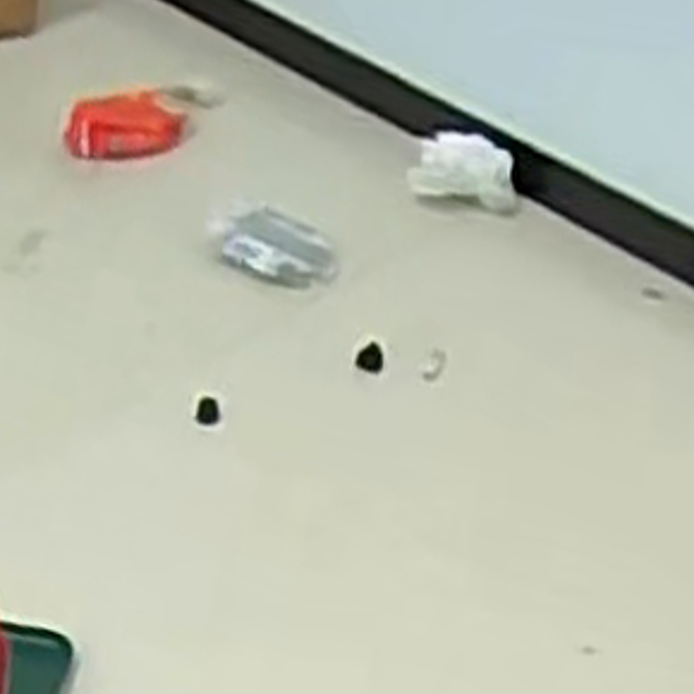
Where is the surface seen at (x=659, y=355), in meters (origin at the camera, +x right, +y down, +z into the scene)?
(0.253, 0.007, 1.401)

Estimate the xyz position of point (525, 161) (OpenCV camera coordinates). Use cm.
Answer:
(15.5, -16.1, 151.7)

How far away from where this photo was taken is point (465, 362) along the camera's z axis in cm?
136.3

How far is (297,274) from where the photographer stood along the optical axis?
140.0cm

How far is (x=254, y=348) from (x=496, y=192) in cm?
29.4

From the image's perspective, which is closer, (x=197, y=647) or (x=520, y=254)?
(x=197, y=647)

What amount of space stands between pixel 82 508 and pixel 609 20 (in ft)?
2.034

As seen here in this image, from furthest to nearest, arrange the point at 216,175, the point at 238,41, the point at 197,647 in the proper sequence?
1. the point at 238,41
2. the point at 216,175
3. the point at 197,647

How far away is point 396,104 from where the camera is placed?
1.594m

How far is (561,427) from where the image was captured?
4.355 ft

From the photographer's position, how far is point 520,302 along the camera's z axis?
142.9 cm

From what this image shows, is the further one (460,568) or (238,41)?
(238,41)

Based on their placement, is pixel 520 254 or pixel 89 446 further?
pixel 520 254

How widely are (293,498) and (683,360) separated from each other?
37.9 centimetres

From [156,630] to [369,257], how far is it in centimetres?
43.7

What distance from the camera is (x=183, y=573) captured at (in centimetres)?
115.2

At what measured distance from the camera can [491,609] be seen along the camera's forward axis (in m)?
1.161

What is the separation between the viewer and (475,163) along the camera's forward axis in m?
1.509

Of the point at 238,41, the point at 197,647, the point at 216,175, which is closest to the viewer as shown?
the point at 197,647

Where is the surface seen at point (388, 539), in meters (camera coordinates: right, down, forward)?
(0.029, 0.135, 1.200)

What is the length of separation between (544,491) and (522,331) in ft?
0.560

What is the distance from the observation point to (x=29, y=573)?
43.65 inches

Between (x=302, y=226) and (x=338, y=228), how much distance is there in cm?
3.2
